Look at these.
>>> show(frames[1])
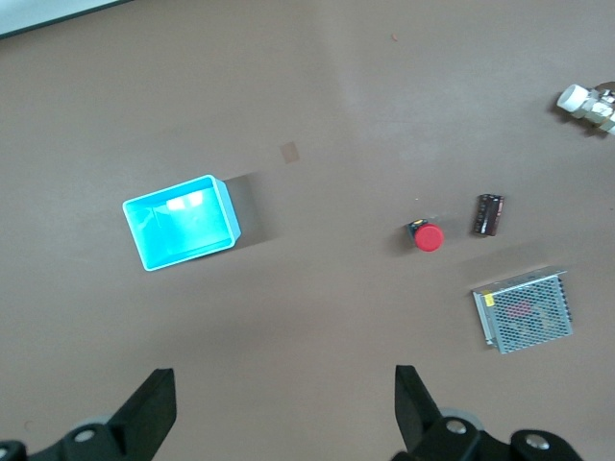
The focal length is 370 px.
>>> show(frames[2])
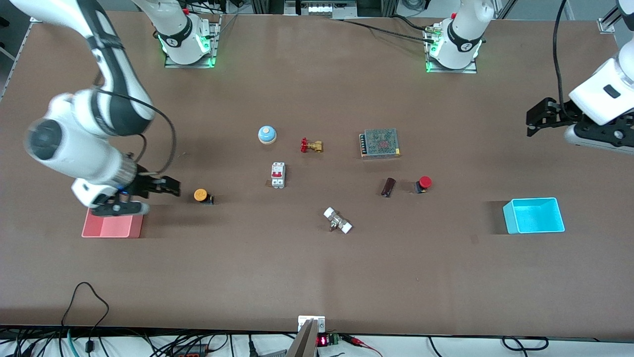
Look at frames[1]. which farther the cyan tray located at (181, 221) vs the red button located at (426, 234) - the cyan tray
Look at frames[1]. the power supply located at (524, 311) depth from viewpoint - 560 mm
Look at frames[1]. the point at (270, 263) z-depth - 609 mm
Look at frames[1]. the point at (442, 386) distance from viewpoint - 618 mm
